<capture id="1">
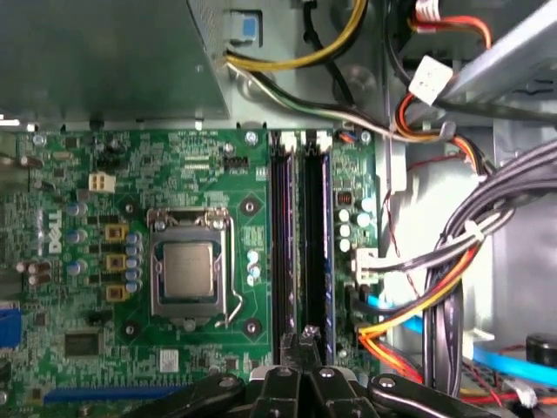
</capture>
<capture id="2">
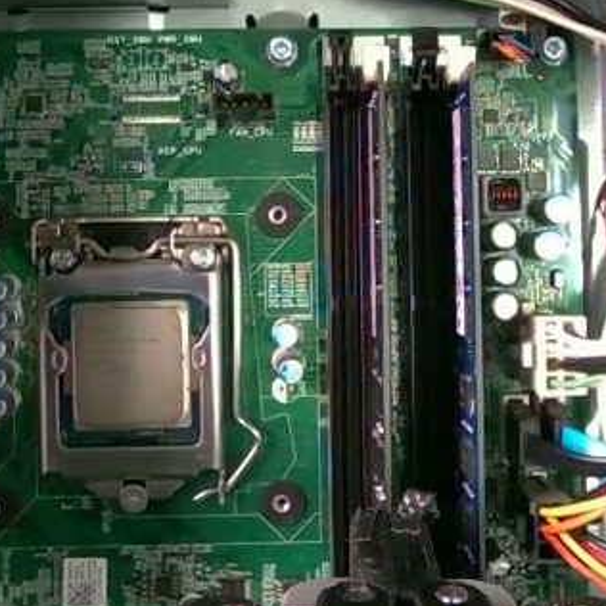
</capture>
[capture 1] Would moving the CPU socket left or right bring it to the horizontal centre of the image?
right
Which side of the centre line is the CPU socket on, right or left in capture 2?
left
